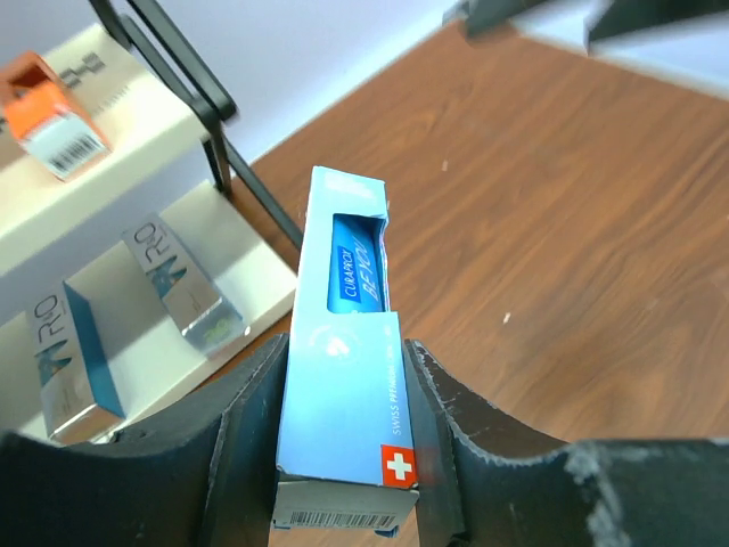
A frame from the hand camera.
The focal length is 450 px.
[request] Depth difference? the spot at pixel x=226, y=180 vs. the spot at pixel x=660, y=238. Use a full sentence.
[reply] The additional distance from the camera to the spot at pixel x=226, y=180, beyond the spot at pixel x=660, y=238, is 11.1 cm.
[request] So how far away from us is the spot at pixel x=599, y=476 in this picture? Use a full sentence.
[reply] The spot at pixel x=599, y=476 is at a depth of 3.3 cm.
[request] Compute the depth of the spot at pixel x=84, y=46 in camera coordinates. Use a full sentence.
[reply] Looking through the camera, the spot at pixel x=84, y=46 is about 40.2 cm away.
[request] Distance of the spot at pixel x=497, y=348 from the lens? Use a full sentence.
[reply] The spot at pixel x=497, y=348 appears at a camera distance of 38.6 cm.
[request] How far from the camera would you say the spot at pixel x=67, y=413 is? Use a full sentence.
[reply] Measured from the camera, the spot at pixel x=67, y=413 is 37.8 cm away.
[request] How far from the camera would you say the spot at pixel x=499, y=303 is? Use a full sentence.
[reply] From where the picture was taken, the spot at pixel x=499, y=303 is about 40.9 cm away.
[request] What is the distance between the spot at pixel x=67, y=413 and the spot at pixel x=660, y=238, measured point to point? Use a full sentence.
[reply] Taking depth into account, the spot at pixel x=67, y=413 and the spot at pixel x=660, y=238 are 54.8 cm apart.
